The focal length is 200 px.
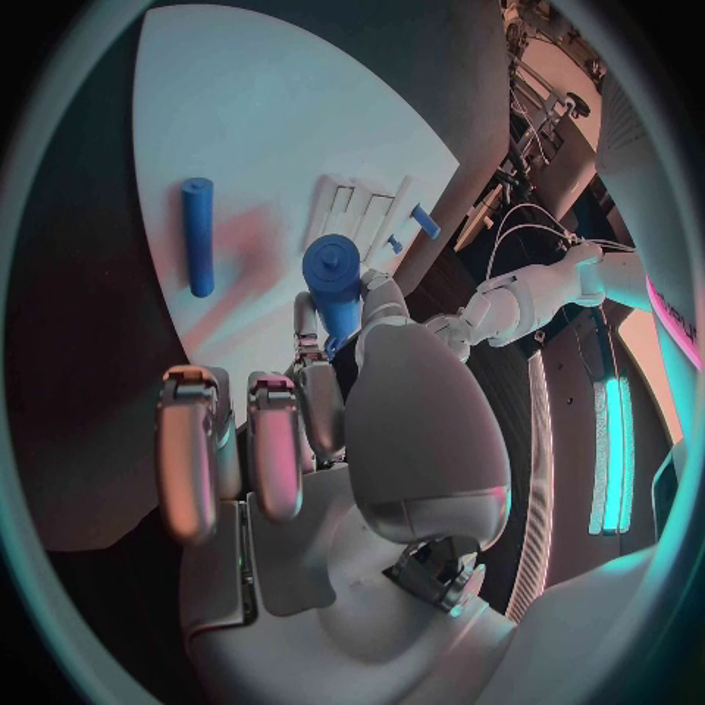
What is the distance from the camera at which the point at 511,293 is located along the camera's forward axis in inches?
11.45

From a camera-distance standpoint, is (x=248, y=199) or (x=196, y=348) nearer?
(x=248, y=199)

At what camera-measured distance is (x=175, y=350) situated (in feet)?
0.362

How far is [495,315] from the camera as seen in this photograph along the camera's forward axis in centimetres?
29.8

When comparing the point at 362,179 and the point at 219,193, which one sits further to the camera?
the point at 362,179

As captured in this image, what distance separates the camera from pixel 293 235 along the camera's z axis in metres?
0.132

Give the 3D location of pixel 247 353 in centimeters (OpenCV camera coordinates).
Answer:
(-10.3, 0.2, 18.7)

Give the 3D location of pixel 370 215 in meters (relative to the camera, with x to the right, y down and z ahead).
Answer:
(0.020, -0.093, 0.152)

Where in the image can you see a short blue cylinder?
[334, 281]

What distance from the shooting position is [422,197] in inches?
8.87

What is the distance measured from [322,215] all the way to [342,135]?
4.7cm

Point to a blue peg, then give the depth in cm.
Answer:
(199, 237), 6.7 cm

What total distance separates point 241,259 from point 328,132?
0.274 feet

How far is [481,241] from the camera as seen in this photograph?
5.911ft

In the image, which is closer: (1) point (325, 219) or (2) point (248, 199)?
(2) point (248, 199)

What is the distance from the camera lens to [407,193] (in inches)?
7.34

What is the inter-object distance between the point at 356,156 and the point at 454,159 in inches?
8.47

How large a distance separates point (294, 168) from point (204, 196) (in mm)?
57

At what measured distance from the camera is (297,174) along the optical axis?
9.8 centimetres
